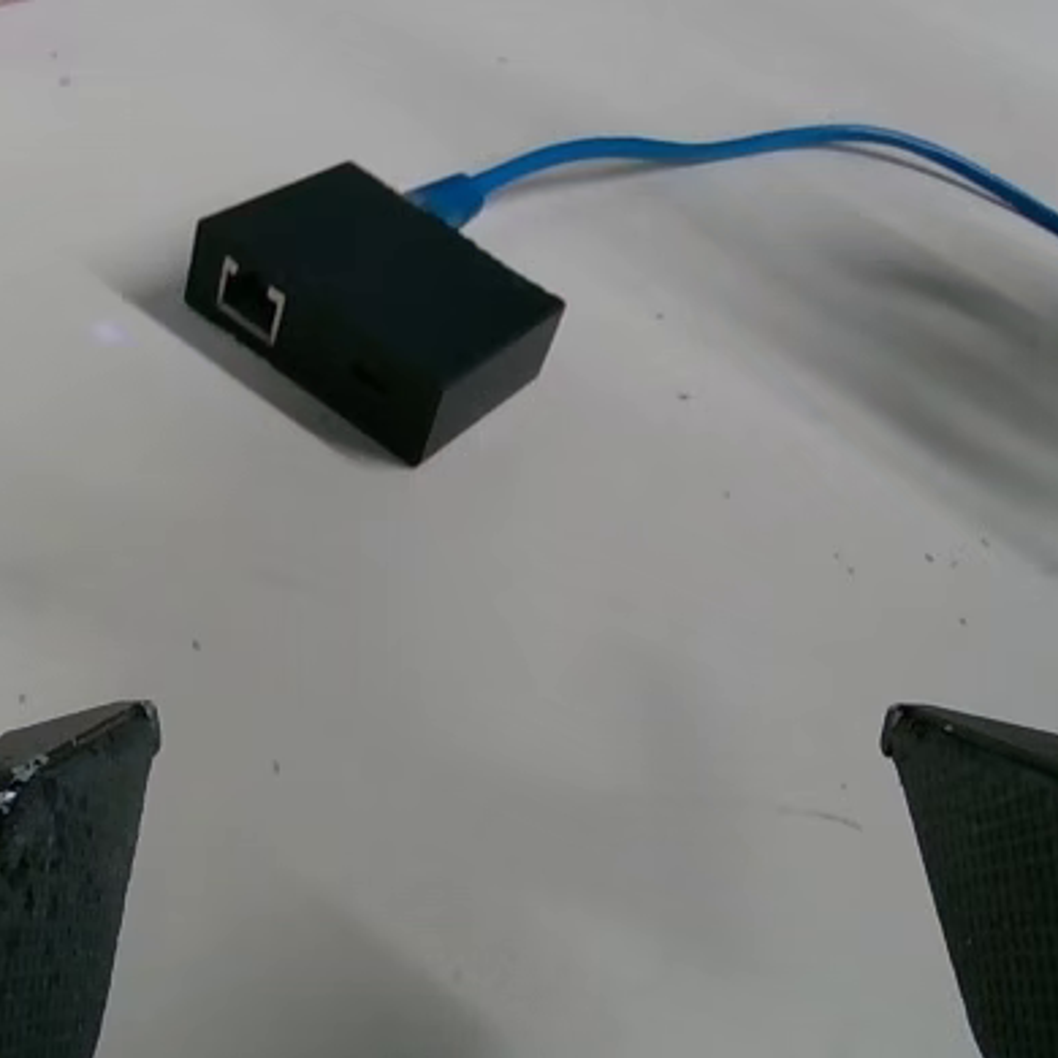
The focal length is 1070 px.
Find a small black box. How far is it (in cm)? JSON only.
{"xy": [375, 305], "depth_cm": 18.4}
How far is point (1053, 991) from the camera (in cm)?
7.6
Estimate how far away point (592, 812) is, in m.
0.147
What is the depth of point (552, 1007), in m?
0.129
